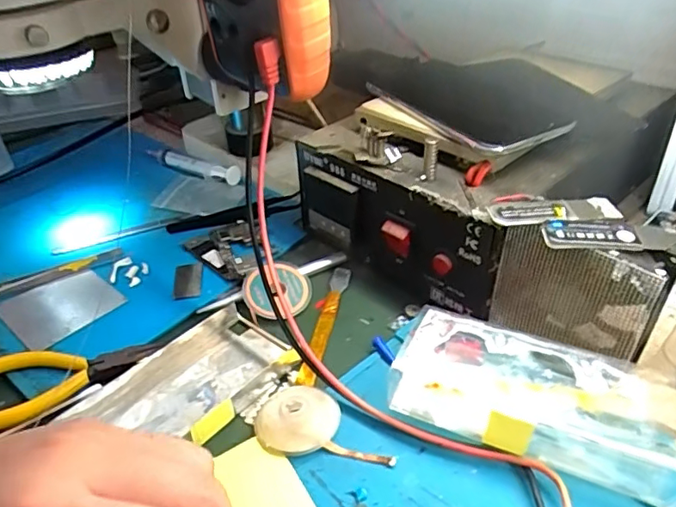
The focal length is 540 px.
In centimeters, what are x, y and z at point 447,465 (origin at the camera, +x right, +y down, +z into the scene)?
(5.4, 10.5, 27.0)

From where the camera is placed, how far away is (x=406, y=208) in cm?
32.9

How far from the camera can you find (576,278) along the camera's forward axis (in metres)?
0.28

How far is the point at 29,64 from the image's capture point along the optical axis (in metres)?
0.33

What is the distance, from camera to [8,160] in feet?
1.80

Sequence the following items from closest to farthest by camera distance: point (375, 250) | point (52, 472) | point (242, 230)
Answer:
point (52, 472) < point (375, 250) < point (242, 230)

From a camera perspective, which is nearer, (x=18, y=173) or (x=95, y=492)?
(x=95, y=492)

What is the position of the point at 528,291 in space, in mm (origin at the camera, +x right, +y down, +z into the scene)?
(106, 21, 303)

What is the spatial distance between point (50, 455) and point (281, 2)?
223mm

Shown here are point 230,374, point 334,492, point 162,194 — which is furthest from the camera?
point 162,194

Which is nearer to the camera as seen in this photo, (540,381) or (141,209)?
(540,381)

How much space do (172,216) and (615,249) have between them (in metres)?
0.34

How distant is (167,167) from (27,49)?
0.644ft

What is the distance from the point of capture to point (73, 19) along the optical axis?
338 mm

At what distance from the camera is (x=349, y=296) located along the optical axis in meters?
0.38

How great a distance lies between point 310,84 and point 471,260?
13.7 centimetres

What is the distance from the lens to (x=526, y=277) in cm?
29.8

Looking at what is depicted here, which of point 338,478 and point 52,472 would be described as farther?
point 338,478

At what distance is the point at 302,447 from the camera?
27.6 centimetres

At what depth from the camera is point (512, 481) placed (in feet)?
0.85

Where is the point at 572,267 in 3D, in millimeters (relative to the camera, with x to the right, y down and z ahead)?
(119, 7, 276)

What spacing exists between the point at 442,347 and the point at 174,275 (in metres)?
0.21

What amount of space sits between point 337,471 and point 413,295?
12.8cm
